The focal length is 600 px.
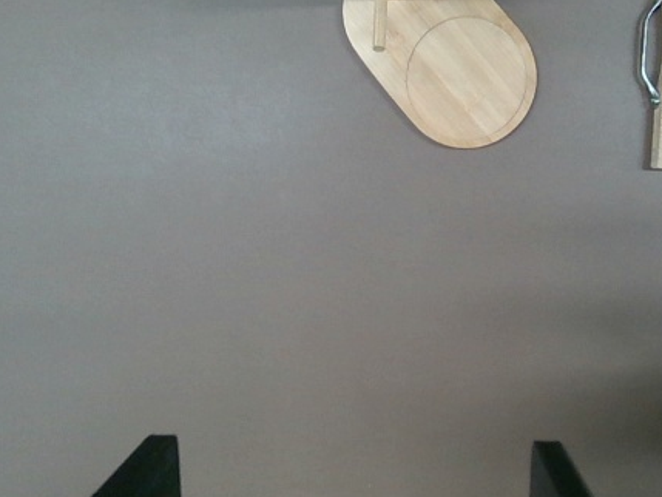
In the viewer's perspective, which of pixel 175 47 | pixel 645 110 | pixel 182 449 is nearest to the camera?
pixel 645 110

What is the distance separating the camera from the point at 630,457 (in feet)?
2.05

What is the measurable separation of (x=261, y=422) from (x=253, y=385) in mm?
43

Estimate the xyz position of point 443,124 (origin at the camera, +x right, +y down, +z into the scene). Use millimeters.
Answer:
(113, -125, 592)

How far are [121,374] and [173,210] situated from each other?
0.630ft

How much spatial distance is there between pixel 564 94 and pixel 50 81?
523 millimetres

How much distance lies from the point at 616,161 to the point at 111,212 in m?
0.53

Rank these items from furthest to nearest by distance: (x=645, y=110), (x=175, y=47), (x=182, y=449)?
(x=182, y=449)
(x=175, y=47)
(x=645, y=110)

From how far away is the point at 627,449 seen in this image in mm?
625

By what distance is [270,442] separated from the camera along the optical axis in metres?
0.67

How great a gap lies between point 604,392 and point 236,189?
0.45 metres

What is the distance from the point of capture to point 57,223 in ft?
2.17

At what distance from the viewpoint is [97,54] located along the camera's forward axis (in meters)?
0.63

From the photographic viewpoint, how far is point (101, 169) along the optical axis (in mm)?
647

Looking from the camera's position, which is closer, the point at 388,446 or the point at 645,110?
the point at 645,110

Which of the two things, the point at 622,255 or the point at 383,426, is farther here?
the point at 383,426

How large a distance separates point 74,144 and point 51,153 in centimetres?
2.7

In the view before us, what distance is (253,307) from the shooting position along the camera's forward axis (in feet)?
2.13

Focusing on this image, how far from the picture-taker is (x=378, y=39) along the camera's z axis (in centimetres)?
45.8

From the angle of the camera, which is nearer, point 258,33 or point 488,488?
point 258,33

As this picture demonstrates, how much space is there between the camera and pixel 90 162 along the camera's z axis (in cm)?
64.7

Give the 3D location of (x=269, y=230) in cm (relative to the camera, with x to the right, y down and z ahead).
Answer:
(-6.3, -1.9, 63.6)

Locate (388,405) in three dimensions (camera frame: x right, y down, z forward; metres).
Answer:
(0.063, 0.171, 0.649)
